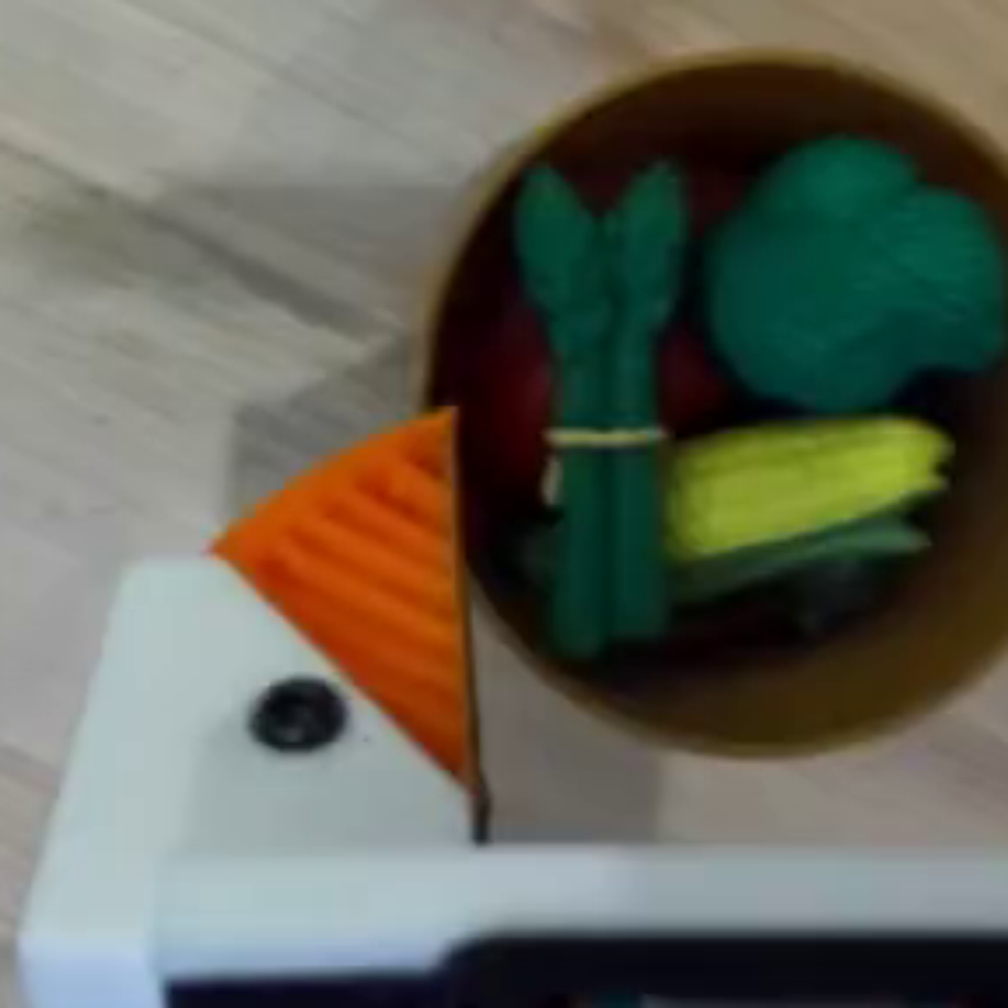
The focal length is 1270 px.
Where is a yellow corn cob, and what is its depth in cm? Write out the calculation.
Position in the image: (771, 481)
Edges: (666, 505), (950, 442)
Span in the image = √((950 − 666)² + (505 − 442)²) = 291 px
True span ≈ 5.8 cm
Depth = focal length × true span ÷ span in the image = 1270 × 5.8 ÷ 291 = 25.3 cm
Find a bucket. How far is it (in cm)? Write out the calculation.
Position in the image: (733, 691)
Edges: (684, 60), (848, 740)
Span in the image = √((848 − 684)² + (740 − 60)²) = 699 px
True span ≈ 14.0 cm
Depth = focal length × true span ÷ span in the image = 1270 × 14.0 ÷ 699 = 25.4 cm
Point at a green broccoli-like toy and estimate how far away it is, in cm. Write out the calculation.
Position in the image: (855, 264)
Edges: (710, 325), (989, 222)
Span in the image = √((989 − 710)² + (325 − 222)²) = 297 px
True span ≈ 5.4 cm
Depth = focal length × true span ÷ span in the image = 1270 × 5.4 ÷ 297 = 23.1 cm
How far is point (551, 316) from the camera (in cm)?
25.4
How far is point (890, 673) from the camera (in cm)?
27.3
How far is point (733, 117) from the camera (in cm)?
27.2
